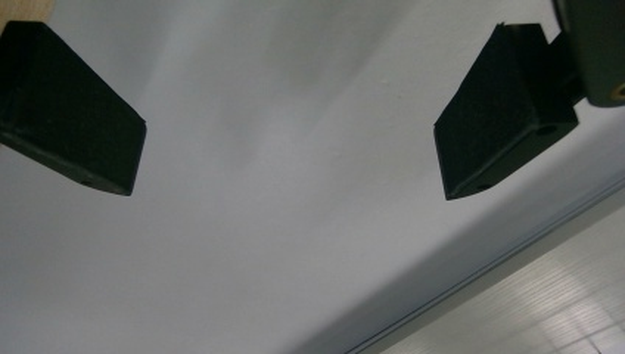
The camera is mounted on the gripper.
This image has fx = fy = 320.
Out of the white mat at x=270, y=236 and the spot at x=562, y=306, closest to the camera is the white mat at x=270, y=236.
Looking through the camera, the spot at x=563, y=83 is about 6.3cm away.
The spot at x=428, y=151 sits 16.4cm from the camera.
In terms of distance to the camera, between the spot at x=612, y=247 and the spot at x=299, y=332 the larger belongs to the spot at x=299, y=332.
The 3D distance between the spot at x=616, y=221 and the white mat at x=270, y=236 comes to 19.8cm.
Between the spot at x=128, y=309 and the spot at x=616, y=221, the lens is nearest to the spot at x=616, y=221.
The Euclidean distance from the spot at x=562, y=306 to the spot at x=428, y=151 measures 16.7cm.
